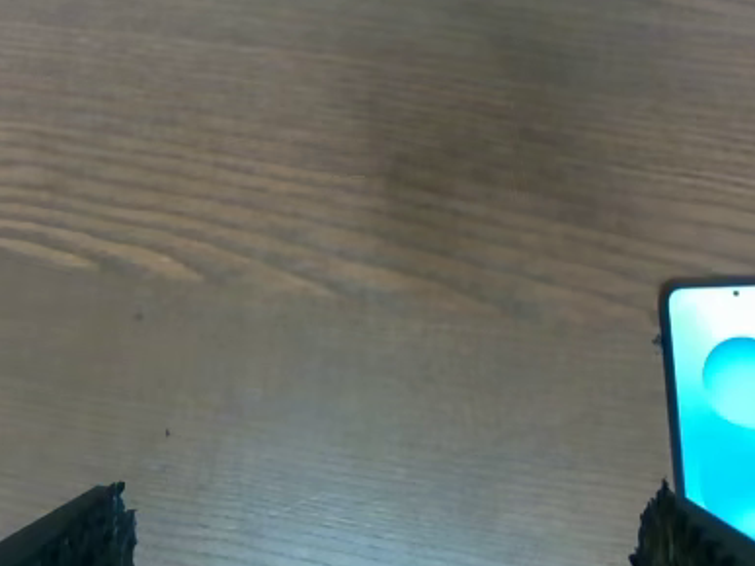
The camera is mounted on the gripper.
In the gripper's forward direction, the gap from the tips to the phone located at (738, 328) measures 22 cm.
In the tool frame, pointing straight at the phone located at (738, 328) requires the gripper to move down.
